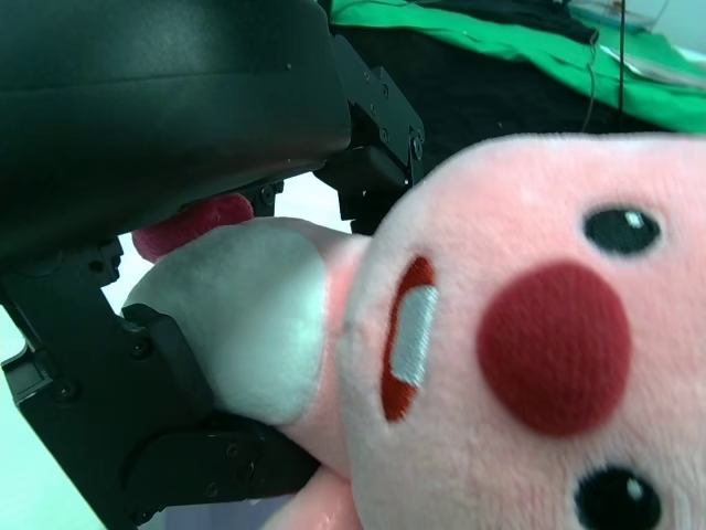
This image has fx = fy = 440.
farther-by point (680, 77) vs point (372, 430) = 75.5 cm
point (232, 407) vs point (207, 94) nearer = point (207, 94)
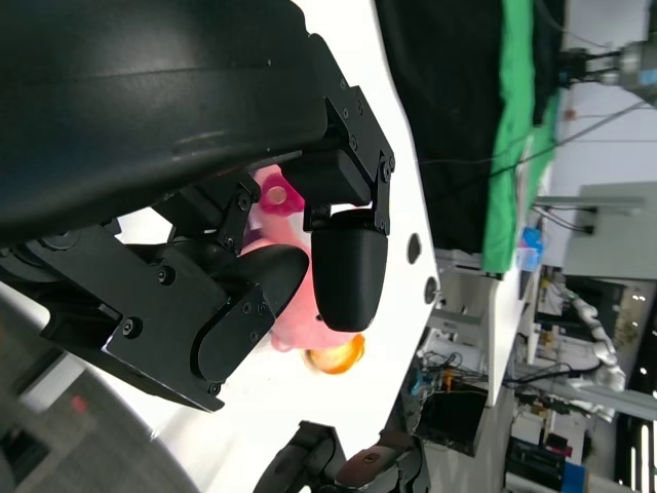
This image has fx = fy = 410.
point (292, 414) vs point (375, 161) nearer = point (375, 161)
